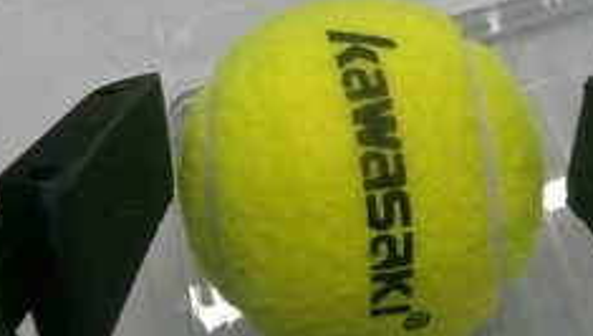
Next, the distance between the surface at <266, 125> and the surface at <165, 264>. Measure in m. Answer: 0.084 m.
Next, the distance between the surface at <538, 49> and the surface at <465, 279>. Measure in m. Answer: 0.092 m.
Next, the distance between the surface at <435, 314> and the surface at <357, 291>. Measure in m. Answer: 0.012 m.
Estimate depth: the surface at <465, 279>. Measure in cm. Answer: 7.1 cm.
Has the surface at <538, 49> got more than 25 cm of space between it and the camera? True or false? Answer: False.
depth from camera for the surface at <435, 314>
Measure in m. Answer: 0.072 m.
